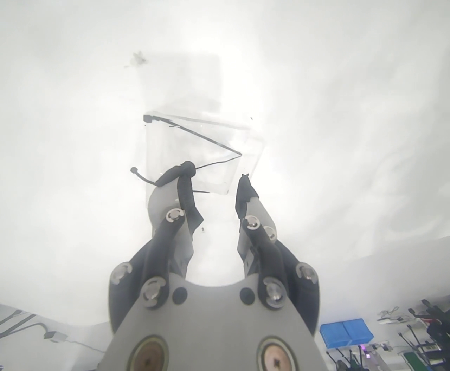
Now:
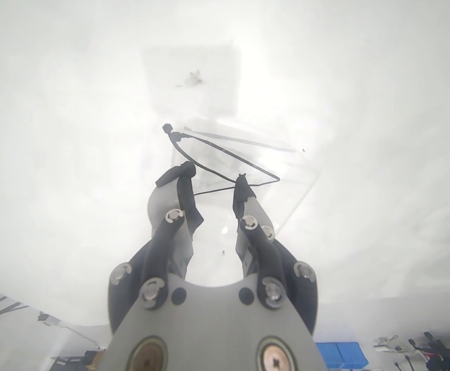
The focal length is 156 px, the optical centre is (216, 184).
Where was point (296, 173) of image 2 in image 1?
[254, 146]
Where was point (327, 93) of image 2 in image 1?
[264, 69]
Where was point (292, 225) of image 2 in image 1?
[262, 197]
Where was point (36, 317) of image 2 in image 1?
[42, 335]
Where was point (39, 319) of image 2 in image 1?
[45, 337]
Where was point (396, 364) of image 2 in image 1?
[399, 334]
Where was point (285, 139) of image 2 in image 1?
[237, 114]
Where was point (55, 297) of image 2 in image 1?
[53, 299]
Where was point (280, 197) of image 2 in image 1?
[245, 170]
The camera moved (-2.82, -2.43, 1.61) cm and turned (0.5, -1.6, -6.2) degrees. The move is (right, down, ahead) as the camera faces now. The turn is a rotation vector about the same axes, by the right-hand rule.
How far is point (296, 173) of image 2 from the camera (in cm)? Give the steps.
Match in image 1: (254, 146)
Lens distortion: small
Corrected for the turn = (254, 146) rotated by (-0.5, 1.6, 6.2) degrees = (262, 152)
Parallax in x = 262 - 296 = -34 px
Pixels from centre = 262 - 216 = 46 px
Depth = (focal length * move right - pixels from centre * move ahead) / parallax = (156 * (-2.82) - 46 * 1.61) / (-34) = (-439.92 - 74.06) / (-34) = -513.98 / (-34) = 15.1 cm
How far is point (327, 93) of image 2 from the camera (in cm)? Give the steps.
Match in image 1: (264, 69)
Lens distortion: small
Corrected for the turn = (264, 69) rotated by (-0.5, 1.6, 6.2) degrees = (281, 76)
Parallax in x = 281 - 327 = -46 px
Pixels from centre = 281 - 216 = 65 px
Depth = (focal length * move right - pixels from centre * move ahead) / parallax = (156 * (-2.82) - 65 * 1.61) / (-46) = (-439.92 - 104.65) / (-46) = -544.57 / (-46) = 11.8 cm
